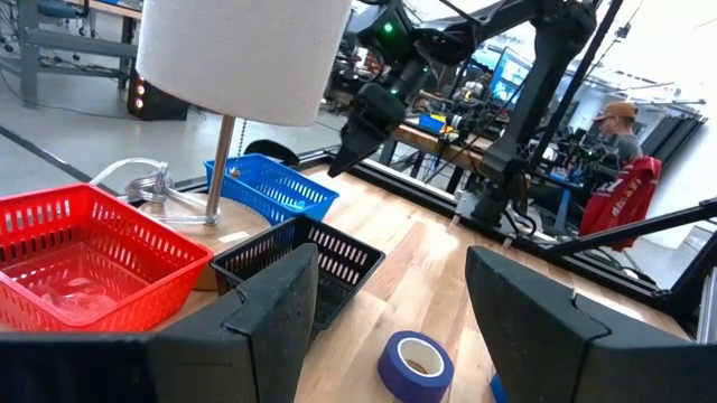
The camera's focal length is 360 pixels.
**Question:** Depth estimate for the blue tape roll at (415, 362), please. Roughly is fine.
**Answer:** 13 inches

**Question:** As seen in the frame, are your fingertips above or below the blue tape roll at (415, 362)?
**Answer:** above

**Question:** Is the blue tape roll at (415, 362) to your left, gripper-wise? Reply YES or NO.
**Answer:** NO

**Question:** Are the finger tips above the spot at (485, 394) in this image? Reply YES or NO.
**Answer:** YES

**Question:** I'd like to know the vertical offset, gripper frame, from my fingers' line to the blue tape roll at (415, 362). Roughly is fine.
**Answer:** 8 inches down

